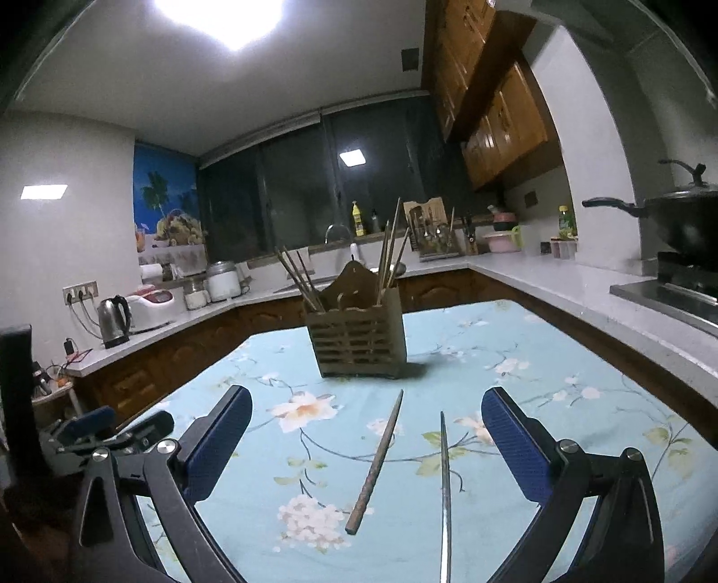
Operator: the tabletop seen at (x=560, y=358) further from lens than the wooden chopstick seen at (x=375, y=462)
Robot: yes
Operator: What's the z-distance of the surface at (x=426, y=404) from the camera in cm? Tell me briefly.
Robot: From the viewpoint of this photo, the surface at (x=426, y=404) is 33 cm away.
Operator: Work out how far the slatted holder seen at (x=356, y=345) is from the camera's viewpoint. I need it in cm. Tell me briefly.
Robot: The slatted holder seen at (x=356, y=345) has a depth from the camera of 43 cm.
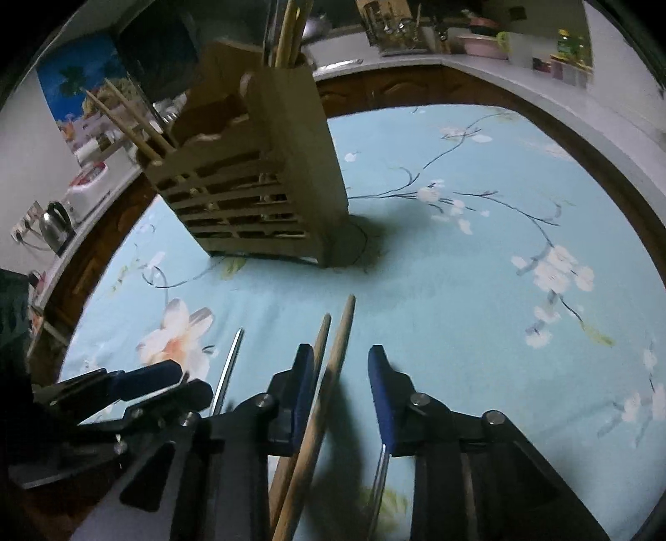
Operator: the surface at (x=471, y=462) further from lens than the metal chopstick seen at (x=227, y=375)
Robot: no
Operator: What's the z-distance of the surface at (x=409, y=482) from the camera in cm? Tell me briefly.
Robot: From the viewpoint of this photo, the surface at (x=409, y=482) is 9 cm away.
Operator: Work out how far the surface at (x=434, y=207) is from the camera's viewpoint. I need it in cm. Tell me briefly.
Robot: The surface at (x=434, y=207) has a depth from the camera of 19 cm.
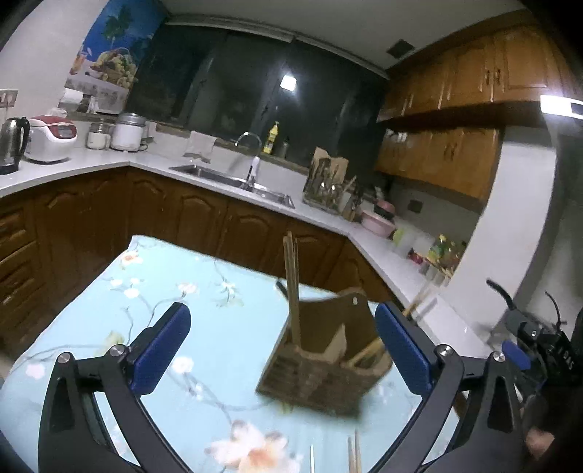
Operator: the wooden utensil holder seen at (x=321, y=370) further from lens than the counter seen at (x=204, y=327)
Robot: no
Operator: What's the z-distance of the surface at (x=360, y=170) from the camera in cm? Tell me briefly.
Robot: From the viewpoint of this photo, the surface at (x=360, y=170) is 183 cm away.
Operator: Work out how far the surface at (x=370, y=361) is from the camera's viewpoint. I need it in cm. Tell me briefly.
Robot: The surface at (x=370, y=361) has a depth from the camera of 26 cm.
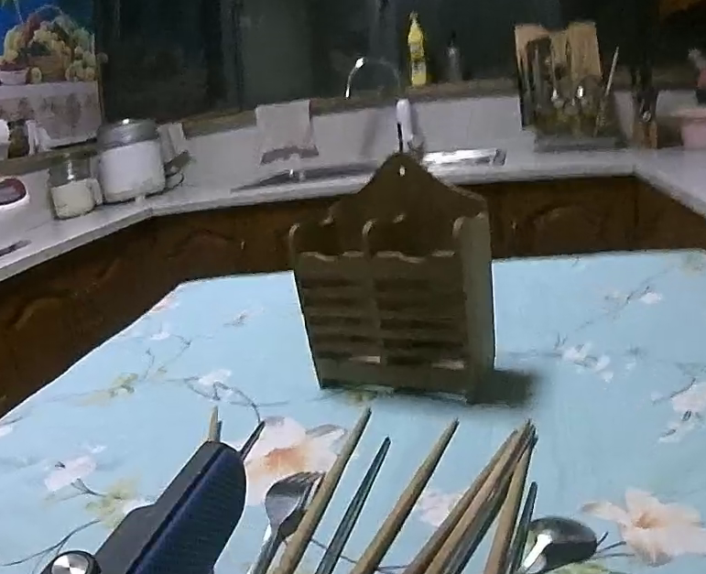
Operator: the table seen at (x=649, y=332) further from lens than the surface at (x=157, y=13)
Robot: no
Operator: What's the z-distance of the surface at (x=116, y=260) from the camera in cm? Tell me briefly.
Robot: From the viewpoint of this photo, the surface at (x=116, y=260) is 156 cm away.
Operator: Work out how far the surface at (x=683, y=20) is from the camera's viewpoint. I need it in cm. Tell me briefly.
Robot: The surface at (x=683, y=20) has a depth from the camera of 166 cm.
